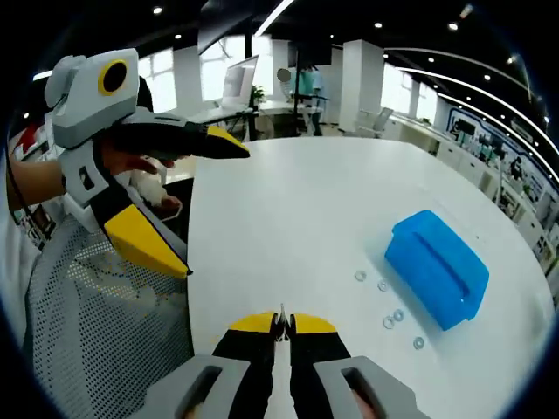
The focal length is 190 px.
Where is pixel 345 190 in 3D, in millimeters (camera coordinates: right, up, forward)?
(134, 67, 371)

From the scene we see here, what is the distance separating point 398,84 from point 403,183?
17.914 ft

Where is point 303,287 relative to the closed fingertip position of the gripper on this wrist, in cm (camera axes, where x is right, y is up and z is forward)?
(2.1, -1.5, 8.0)

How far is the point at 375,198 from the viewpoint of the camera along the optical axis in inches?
13.88

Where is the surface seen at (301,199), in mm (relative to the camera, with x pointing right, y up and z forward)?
(37, 43, 342)

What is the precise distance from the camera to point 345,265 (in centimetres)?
22.9

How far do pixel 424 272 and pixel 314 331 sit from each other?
0.181 metres

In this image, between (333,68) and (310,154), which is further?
(333,68)

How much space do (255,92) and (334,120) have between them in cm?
248.9

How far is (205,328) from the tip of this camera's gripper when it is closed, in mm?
106

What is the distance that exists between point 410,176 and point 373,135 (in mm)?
1734

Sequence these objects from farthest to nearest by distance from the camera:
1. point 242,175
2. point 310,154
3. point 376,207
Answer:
1. point 310,154
2. point 242,175
3. point 376,207

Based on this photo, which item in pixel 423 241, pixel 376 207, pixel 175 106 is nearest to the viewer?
pixel 423 241

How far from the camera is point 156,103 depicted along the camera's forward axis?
2726mm

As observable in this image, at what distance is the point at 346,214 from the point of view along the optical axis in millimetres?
310

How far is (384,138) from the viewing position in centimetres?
254.6

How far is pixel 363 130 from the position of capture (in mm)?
1811

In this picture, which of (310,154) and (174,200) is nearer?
(310,154)

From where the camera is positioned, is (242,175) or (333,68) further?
(333,68)

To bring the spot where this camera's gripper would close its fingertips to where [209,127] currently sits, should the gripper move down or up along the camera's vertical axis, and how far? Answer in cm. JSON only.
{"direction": "up", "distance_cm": 15.2}

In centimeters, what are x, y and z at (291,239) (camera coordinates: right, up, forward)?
(1.3, -2.5, 26.4)

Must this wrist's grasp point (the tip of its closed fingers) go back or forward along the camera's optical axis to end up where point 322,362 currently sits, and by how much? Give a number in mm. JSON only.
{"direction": "back", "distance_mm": 73}

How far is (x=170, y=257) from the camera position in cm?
7.4

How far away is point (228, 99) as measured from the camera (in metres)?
0.702

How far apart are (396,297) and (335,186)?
0.262m

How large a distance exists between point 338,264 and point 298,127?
2.277 m

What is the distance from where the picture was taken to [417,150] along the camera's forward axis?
743 mm
